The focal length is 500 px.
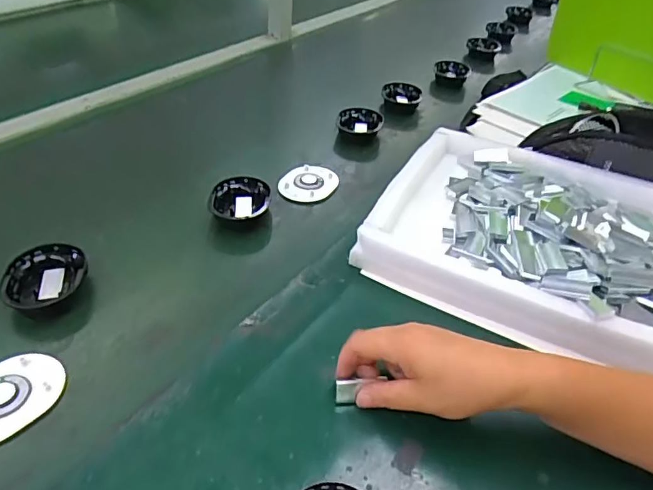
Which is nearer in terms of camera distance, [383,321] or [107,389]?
[107,389]

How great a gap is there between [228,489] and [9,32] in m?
1.28

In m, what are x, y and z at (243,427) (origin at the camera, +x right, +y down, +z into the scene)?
(-0.065, 0.142, 0.389)

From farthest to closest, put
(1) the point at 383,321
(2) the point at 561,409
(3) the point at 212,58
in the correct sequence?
1. (3) the point at 212,58
2. (1) the point at 383,321
3. (2) the point at 561,409

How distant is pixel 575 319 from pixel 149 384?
1.217 ft

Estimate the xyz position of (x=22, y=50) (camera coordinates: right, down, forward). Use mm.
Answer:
(-751, -482, 1232)

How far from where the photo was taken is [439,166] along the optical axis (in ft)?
2.15

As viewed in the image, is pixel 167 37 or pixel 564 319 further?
pixel 167 37

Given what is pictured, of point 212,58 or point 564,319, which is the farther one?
point 212,58

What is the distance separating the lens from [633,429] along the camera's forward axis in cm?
33.8

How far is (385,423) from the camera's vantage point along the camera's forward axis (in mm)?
395

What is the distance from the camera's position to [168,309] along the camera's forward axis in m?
0.49

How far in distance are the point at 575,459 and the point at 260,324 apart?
0.914 ft

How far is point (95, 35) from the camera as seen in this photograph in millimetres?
1314

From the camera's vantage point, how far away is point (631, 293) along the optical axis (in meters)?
0.47

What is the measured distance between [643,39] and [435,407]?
3.477 ft

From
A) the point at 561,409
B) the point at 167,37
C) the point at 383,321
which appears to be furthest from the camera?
the point at 167,37

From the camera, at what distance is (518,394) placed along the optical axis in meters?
0.35

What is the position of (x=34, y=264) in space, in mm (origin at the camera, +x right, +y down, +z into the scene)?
(-294, 20, 502)

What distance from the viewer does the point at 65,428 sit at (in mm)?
380

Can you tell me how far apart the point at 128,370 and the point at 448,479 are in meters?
0.27

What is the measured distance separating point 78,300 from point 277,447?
25.6 centimetres

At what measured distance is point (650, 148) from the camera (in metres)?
0.59
